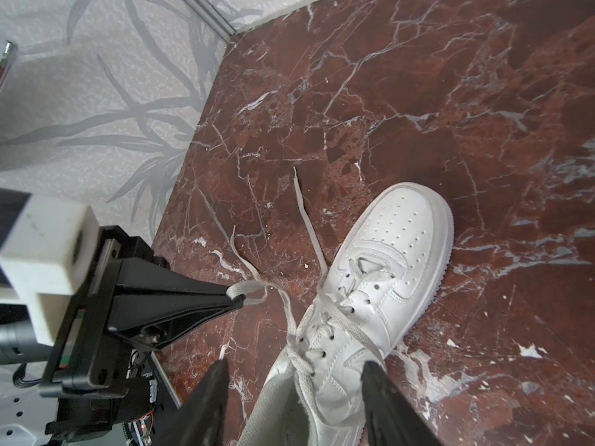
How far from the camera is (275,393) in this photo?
8.56 inches

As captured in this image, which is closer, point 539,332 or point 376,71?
point 539,332

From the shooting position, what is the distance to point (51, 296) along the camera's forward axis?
130 millimetres

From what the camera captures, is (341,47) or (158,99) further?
(158,99)

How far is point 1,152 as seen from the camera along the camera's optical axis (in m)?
0.484

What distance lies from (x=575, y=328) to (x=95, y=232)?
307mm

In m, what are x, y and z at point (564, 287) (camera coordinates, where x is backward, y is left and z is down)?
(-0.191, -0.196, 0.044)

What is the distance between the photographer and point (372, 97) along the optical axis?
0.341 metres

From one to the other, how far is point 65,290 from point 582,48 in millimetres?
393

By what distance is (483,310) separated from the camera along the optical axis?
8.50 inches

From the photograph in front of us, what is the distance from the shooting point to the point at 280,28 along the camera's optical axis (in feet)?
1.739

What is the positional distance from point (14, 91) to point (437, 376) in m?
0.794

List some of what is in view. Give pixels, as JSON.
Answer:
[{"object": "flat off-white lace", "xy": [252, 288]}]

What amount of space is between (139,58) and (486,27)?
67.8 centimetres

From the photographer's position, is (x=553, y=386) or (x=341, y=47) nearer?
(x=553, y=386)

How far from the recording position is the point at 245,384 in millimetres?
349

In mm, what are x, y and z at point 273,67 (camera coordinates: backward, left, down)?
(-508, 49, -287)

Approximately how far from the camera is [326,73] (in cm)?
40.9
